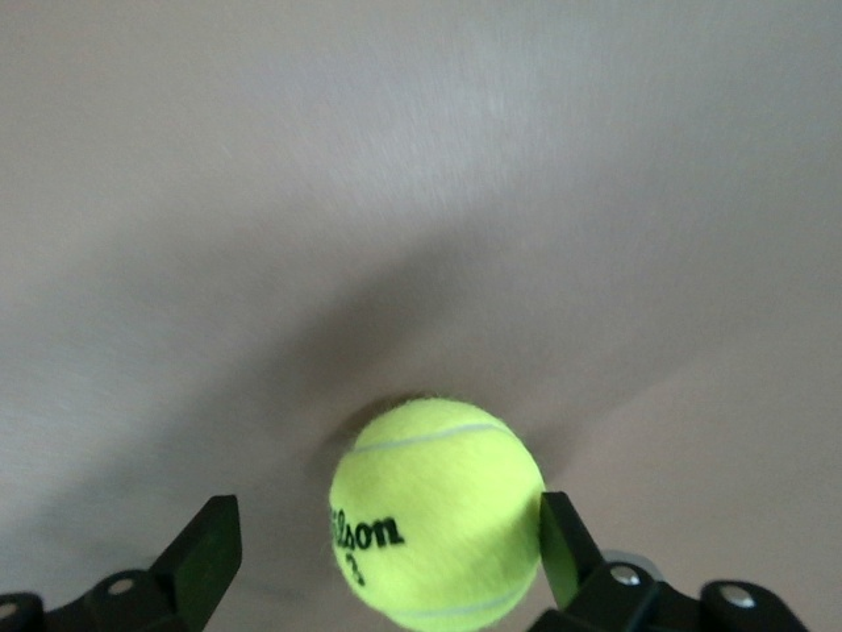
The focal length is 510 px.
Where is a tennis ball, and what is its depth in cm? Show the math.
Pixel: (437, 487)
Endpoints: (332, 515), (538, 515)
Size in pixels = 538 − 332 = 206 px
Physical size ≈ 5.9 cm
Depth = focal length × physical size ÷ size in pixels = 510 × 5.9 ÷ 206 = 14.6 cm
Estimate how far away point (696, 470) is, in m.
0.202
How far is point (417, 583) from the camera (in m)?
0.129
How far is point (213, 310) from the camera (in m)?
0.169
